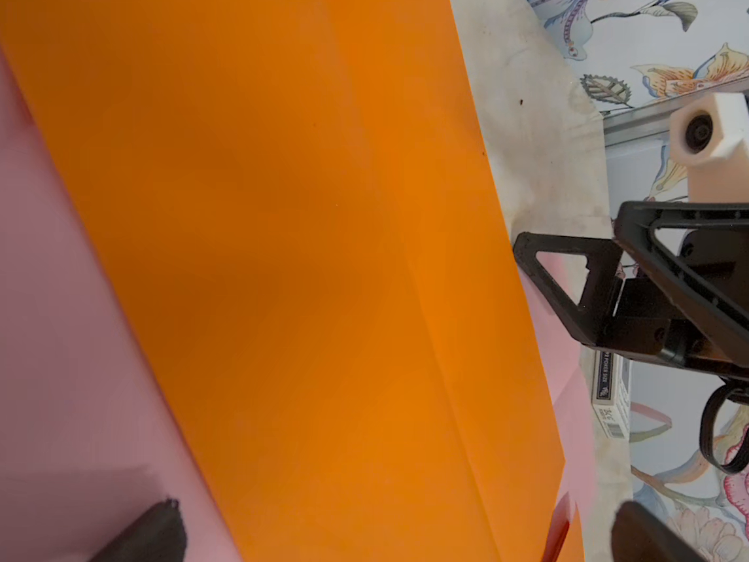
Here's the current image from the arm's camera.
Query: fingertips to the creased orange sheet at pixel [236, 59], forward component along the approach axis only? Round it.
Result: That'd be 7 centimeters.
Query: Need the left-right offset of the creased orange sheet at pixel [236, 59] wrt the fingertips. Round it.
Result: Just about 4 centimeters to the left.
